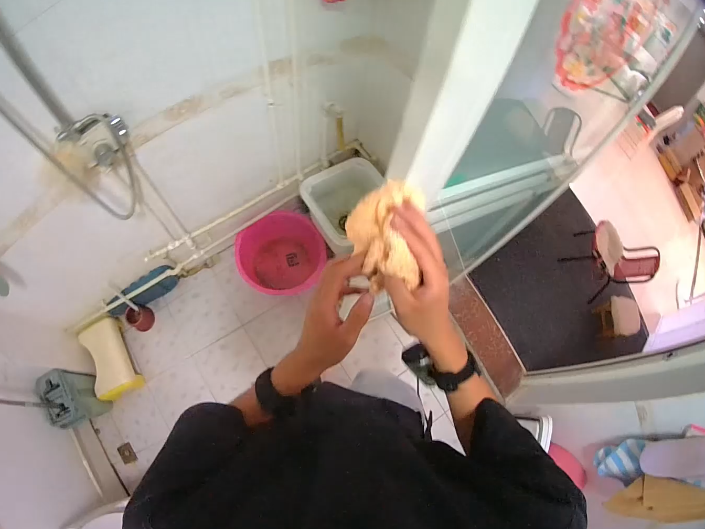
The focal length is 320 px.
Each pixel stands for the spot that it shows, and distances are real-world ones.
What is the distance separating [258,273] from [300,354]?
1291mm

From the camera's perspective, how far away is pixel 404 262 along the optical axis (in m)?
0.316

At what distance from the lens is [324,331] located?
334mm

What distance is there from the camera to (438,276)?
0.321m

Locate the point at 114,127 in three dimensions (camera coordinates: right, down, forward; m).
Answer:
(-0.555, -0.351, 0.574)

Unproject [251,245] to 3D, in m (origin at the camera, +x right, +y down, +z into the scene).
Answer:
(-0.515, -0.101, 1.603)

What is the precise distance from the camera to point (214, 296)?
4.987ft

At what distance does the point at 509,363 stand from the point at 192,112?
6.011 ft

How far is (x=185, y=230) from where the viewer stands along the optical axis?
3.818 feet

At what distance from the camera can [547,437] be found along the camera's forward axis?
39.12 inches

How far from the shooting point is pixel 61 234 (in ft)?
2.347

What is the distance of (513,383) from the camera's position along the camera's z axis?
5.202 feet

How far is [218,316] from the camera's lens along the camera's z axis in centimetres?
146.8

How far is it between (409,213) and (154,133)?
79.6 cm

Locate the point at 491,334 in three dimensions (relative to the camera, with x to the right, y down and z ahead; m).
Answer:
(0.759, 0.359, 1.591)

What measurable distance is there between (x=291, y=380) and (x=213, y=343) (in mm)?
1264
